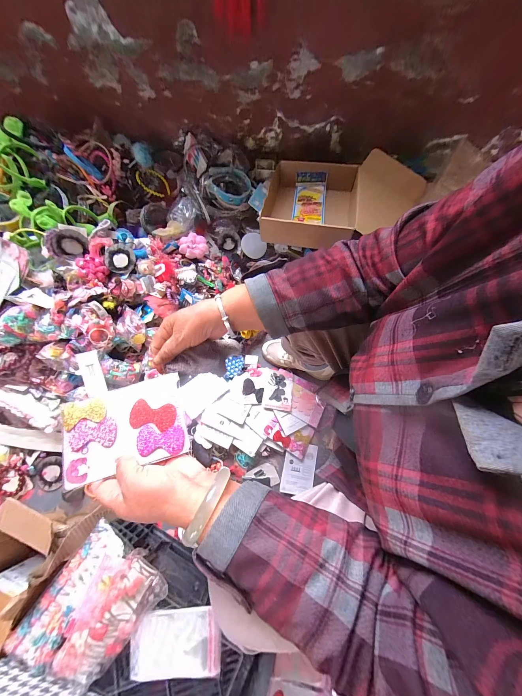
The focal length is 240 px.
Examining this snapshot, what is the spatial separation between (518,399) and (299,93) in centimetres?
122.1

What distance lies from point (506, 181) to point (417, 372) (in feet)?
0.485

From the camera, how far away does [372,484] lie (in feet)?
0.791

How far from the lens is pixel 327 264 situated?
1.033ft

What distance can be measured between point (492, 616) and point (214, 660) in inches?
21.85

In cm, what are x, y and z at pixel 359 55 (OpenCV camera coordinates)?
(30.6, -91.2, 76.1)

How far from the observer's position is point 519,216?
17.1 centimetres

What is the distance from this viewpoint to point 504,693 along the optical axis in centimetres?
11.4

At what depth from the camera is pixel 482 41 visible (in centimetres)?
73.9

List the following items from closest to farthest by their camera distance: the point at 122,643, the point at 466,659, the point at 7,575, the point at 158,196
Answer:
the point at 466,659, the point at 122,643, the point at 7,575, the point at 158,196

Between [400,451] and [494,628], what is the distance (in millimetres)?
107

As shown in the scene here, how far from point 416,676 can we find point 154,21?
1.474 m

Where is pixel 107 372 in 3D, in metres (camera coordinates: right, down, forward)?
(-0.463, 0.073, 0.733)

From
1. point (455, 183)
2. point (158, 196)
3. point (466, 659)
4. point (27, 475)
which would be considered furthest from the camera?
point (158, 196)

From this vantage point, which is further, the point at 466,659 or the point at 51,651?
the point at 51,651

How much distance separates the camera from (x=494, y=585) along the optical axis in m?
0.140

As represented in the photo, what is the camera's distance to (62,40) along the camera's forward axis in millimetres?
841

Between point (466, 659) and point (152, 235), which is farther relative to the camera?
point (152, 235)

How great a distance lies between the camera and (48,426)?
69.4cm

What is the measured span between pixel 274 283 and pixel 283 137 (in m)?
1.072

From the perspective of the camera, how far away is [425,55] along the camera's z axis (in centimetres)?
75.2

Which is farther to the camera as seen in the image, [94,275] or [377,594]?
[94,275]

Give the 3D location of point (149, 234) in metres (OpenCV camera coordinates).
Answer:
(-0.425, -0.432, 0.928)
